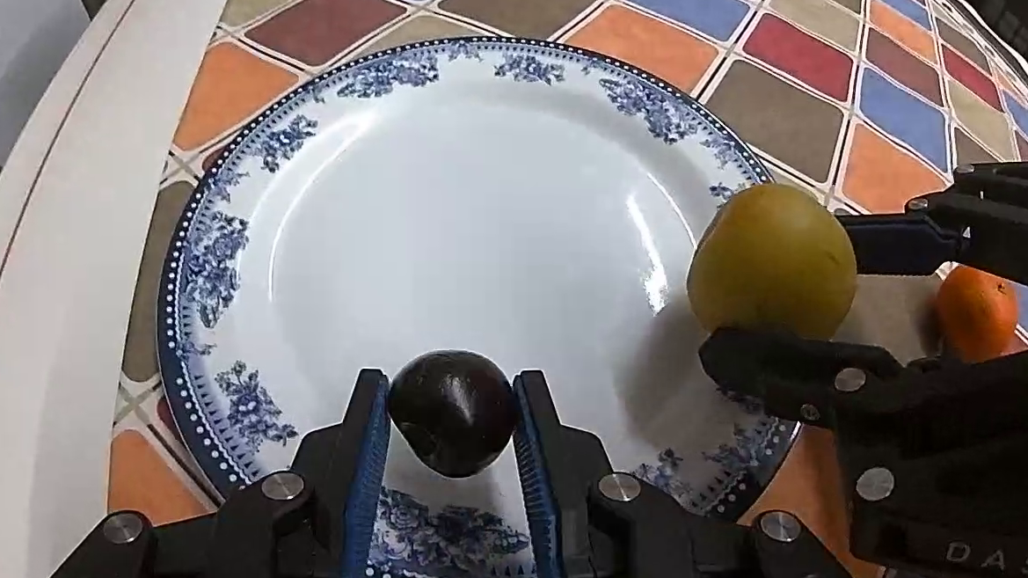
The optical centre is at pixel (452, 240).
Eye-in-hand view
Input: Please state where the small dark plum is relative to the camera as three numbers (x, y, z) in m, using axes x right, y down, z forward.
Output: (0.001, 0.032, 0.106)
